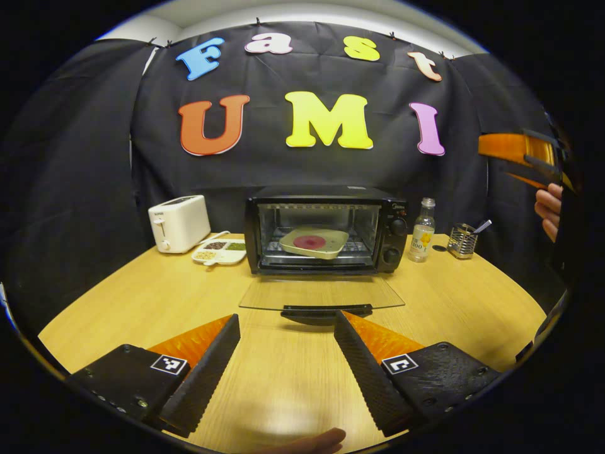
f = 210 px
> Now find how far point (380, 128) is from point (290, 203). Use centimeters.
60.1 cm.
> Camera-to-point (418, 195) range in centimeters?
73.0 cm.
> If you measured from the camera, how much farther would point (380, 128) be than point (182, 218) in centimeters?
17.9 cm.
